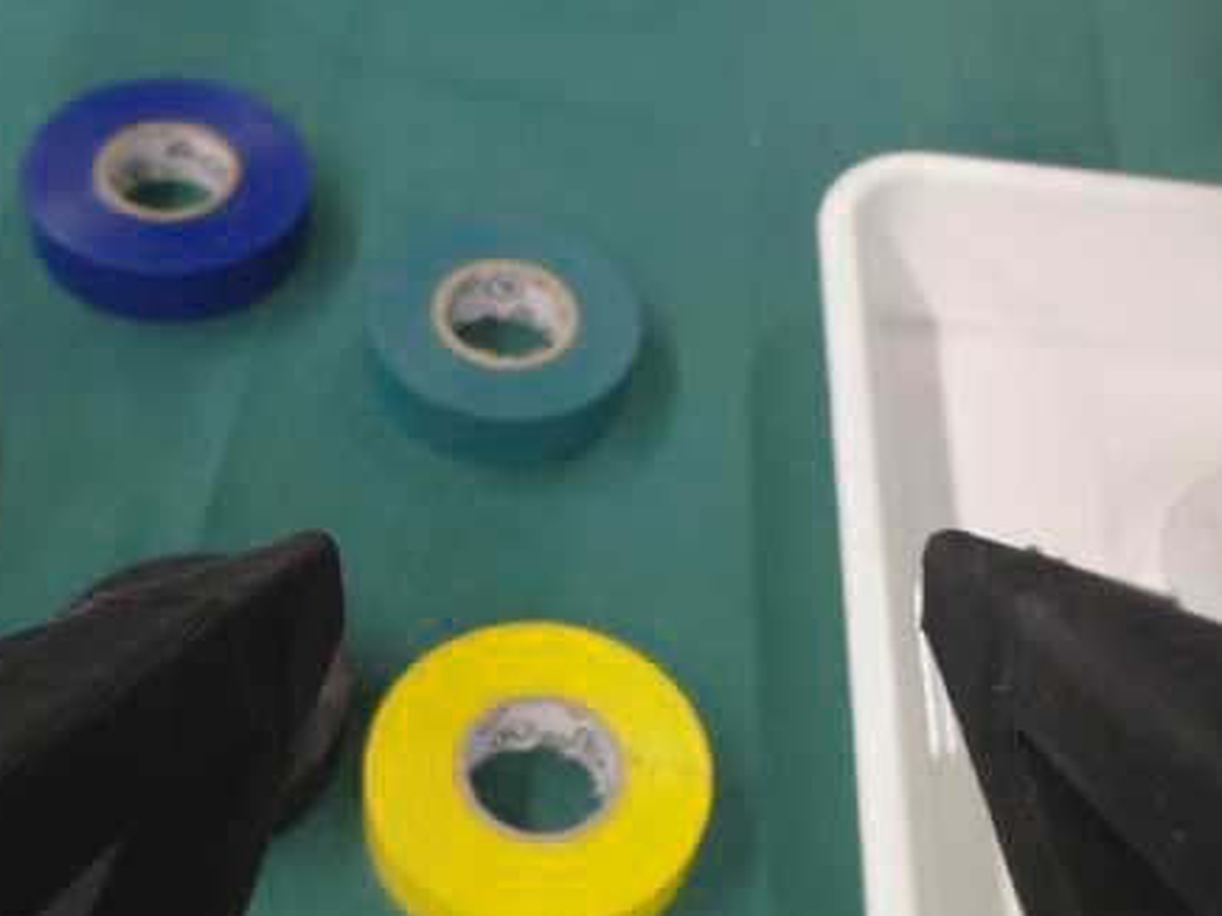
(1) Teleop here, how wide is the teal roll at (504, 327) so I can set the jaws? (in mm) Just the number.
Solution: 66
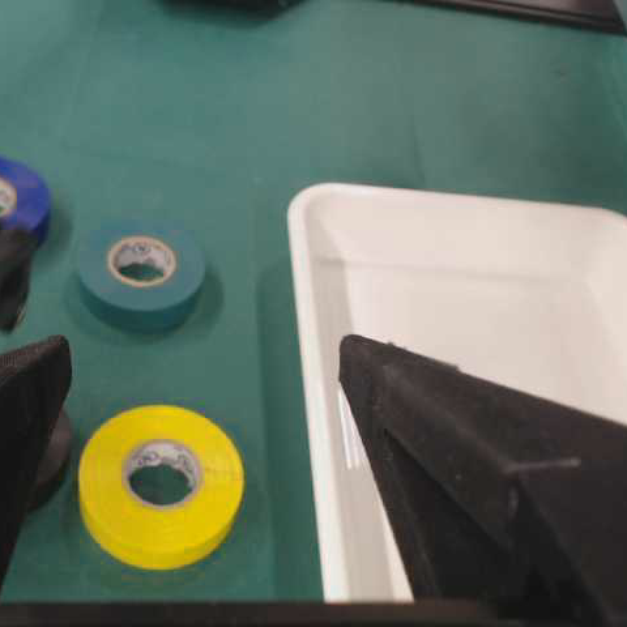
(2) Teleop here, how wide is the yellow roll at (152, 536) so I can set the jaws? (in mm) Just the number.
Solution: 73
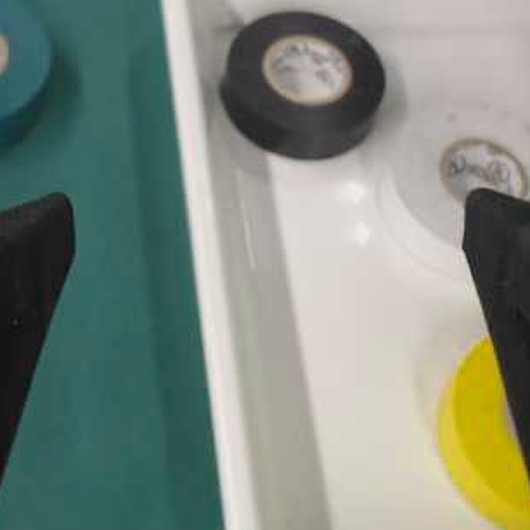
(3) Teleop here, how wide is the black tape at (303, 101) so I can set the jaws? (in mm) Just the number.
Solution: 63
